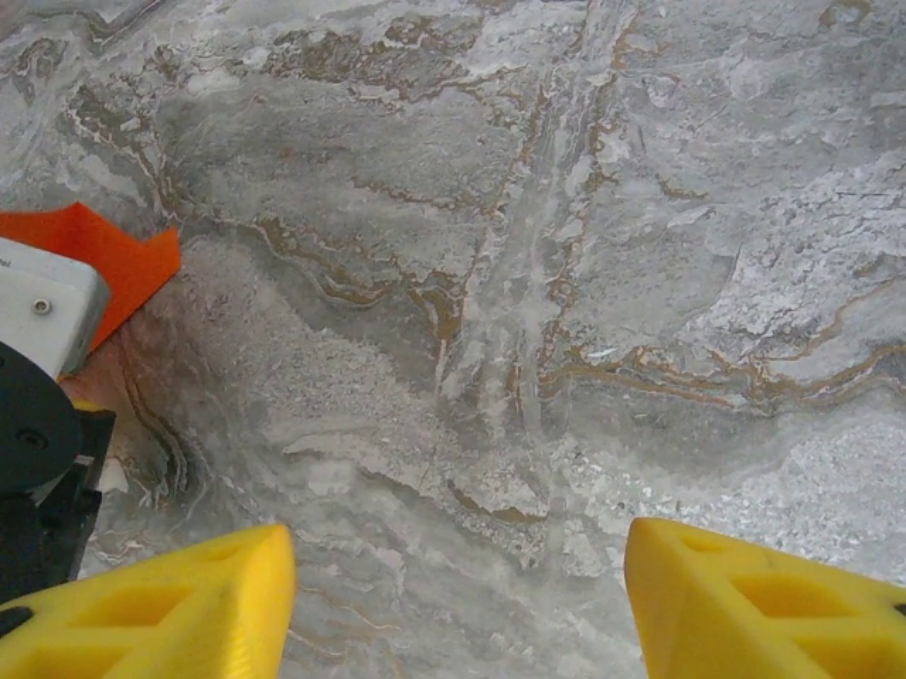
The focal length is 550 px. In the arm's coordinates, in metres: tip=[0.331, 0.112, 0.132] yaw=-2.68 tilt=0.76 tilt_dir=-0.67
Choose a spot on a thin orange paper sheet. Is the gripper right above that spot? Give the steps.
Thin orange paper sheet: at (136, 268)
Going straight down, the gripper lands at: (582, 504)
Offset right in the image: about -0.231 m
Offset up in the image: about 0.124 m
Image right, in the arm's axes = (cos(yaw), sin(yaw)) = (cos(-2.68), sin(-2.68)) = (-0.895, -0.445)
Image up, in the arm's axes = (-sin(yaw), cos(yaw)) = (0.445, -0.895)
Move = offset right * image right + offset up * image up = -0.231 * (-0.895, -0.445) + 0.124 * (0.445, -0.895) = (0.262, -0.008) m
Target = tip + move = (0.331, 0.112) + (0.262, -0.008) = (0.593, 0.104) m
Distance to move = sqrt(0.262^2 + (-0.008)^2) = 0.262 m
Lined up (within 0.02 m)? 0.262 >= 0.02, so no
